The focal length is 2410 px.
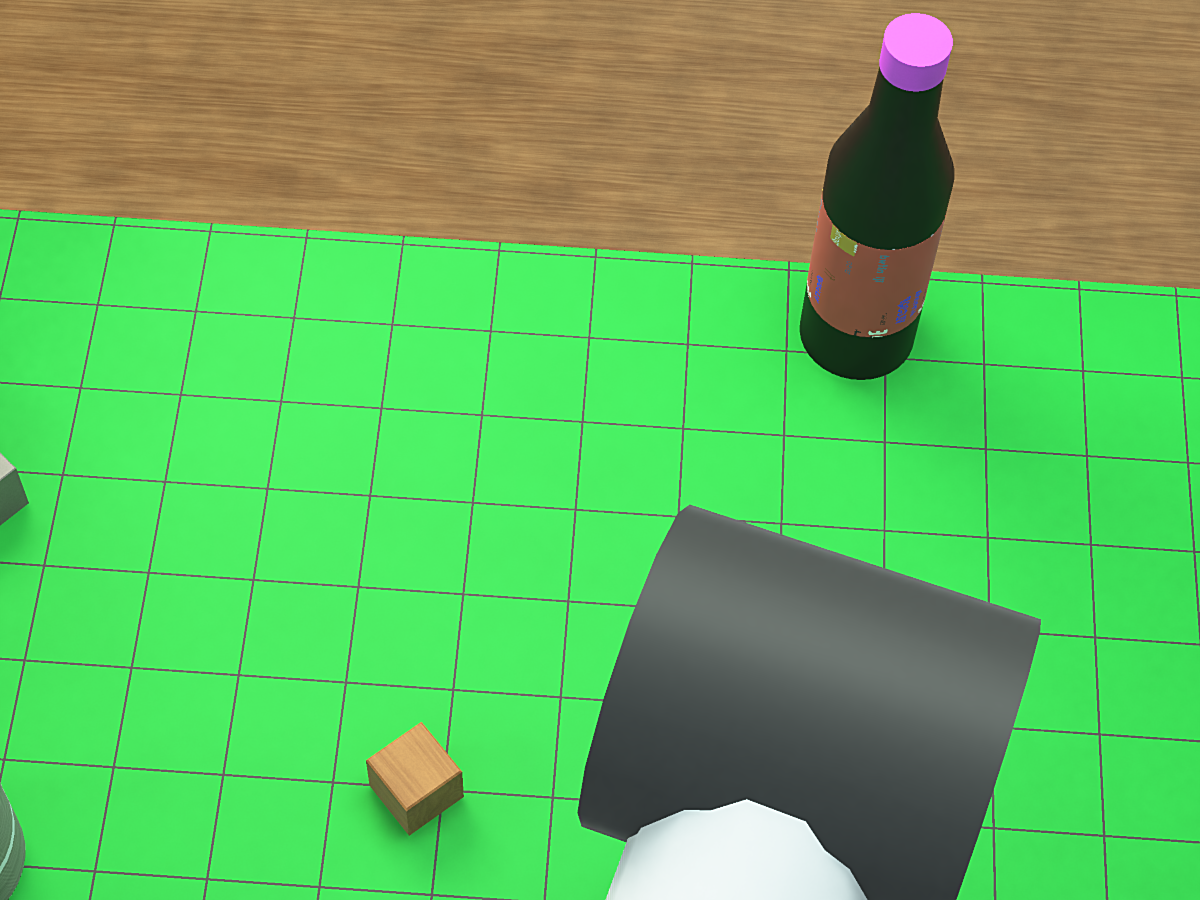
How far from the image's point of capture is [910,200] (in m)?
1.114

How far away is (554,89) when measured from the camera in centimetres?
252.0

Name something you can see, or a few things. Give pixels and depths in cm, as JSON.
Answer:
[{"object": "cube", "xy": [415, 778], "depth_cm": 108.7}]

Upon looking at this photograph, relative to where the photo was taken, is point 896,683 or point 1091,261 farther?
point 1091,261

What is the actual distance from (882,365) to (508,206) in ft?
4.103

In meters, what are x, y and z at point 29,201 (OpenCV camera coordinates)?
(-0.575, -0.250, 2.430)

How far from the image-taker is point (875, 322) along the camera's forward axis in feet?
3.915

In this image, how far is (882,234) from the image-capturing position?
1.130 m

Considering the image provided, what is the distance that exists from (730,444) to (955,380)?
124 mm

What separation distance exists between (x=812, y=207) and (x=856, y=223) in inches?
52.38

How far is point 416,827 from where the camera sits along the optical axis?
110.4 cm

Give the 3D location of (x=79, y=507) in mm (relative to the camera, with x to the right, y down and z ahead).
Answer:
(-257, 28, 1190)

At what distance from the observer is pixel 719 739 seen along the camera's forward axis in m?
0.652

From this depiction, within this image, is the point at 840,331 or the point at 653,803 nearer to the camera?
the point at 653,803

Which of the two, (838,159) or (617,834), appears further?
(838,159)

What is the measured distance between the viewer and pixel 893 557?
1.187 m

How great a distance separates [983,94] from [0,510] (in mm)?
1576

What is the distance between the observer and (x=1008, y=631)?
669 mm
